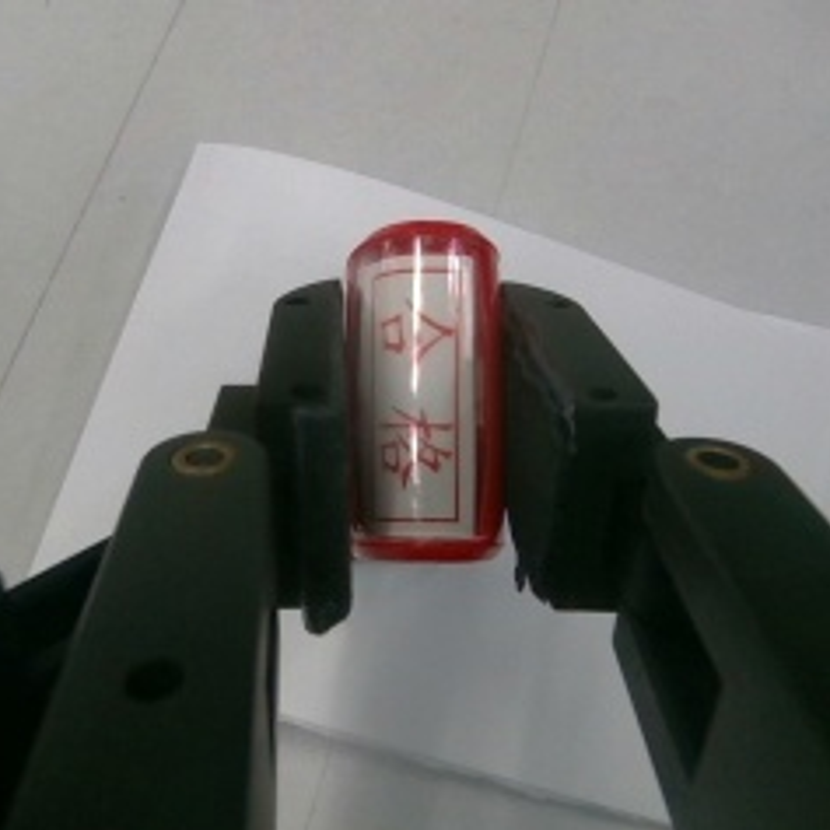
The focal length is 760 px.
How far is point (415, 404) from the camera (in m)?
0.103
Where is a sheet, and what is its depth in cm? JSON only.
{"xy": [691, 376], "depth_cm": 16.5}
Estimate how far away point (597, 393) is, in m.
0.085
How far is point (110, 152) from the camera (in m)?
0.181
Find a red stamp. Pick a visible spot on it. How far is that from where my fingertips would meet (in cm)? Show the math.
Where the fingertips would meet: at (401, 387), depth ~ 10.8 cm
Red stamp: at (425, 386), depth ~ 10.3 cm
Ahead = object depth - fingertip depth = 10.3 - 10.8 = -0.5 cm
Right of the fingertips ~ 0.3 cm
Down from the fingertips ~ 0.0 cm
Distance = sqrt(ahead**2 + right**2 + down**2) = sqrt((-0.5)**2 + 0.3**2 + 0.0**2) = 0.6 cm
